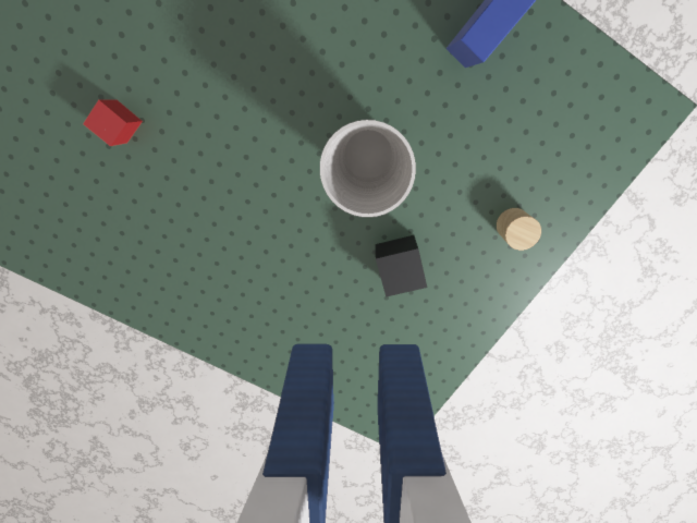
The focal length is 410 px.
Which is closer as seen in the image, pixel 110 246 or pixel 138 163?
pixel 138 163

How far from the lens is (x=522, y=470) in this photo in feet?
5.072

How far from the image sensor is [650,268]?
121.7 cm

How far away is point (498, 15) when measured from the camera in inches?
13.44

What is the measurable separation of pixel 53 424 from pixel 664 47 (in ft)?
7.446

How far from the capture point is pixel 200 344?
0.574 meters

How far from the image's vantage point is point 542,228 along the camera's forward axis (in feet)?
1.597

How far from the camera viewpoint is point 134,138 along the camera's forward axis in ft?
1.556

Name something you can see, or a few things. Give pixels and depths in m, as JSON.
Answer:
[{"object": "cylinder", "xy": [518, 229], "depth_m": 0.451}, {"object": "cup", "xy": [367, 168], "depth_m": 0.468}, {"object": "block", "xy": [400, 266], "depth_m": 0.462}, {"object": "box", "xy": [487, 29], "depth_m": 0.346}, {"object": "cube", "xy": [112, 122], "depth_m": 0.437}]

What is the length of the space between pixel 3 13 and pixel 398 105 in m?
0.413

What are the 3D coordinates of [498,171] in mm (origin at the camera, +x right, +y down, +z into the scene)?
(173, -103, 465)

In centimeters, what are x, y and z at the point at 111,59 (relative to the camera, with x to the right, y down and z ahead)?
(-24.9, -21.3, 44.4)

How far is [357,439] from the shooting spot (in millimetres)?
1525

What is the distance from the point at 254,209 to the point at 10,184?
0.940 ft

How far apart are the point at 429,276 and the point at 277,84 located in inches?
11.23

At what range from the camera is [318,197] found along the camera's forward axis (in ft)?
1.601
